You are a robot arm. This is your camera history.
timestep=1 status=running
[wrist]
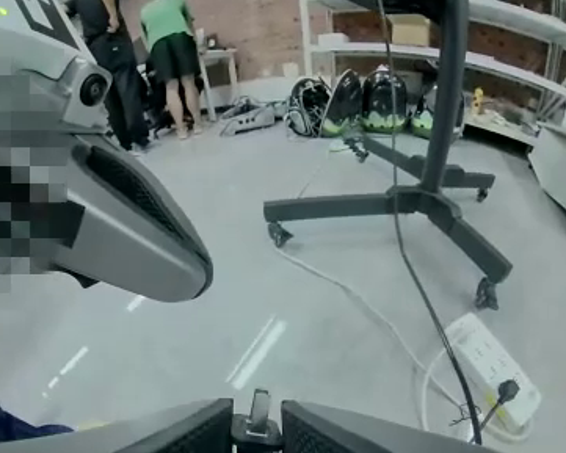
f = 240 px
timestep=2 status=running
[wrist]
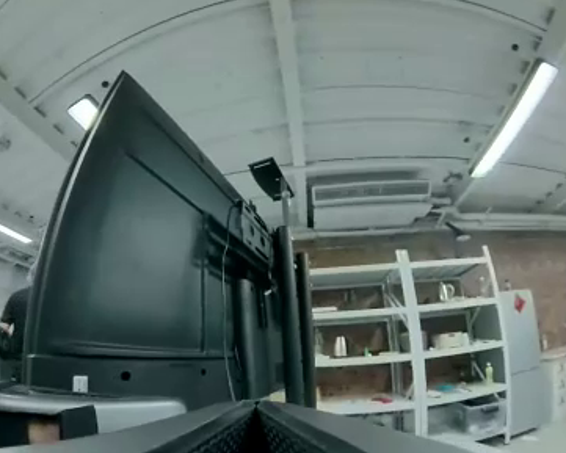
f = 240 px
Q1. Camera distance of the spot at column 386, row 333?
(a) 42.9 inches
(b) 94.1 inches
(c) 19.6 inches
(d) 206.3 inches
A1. b

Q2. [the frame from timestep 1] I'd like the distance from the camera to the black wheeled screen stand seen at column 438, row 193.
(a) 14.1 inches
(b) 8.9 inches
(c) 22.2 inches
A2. c

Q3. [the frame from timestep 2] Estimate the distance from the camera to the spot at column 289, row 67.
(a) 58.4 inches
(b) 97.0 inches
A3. a

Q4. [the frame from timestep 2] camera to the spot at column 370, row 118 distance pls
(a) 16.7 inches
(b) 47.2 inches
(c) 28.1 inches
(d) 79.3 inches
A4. d

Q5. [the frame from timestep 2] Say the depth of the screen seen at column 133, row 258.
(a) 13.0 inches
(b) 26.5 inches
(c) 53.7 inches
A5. a

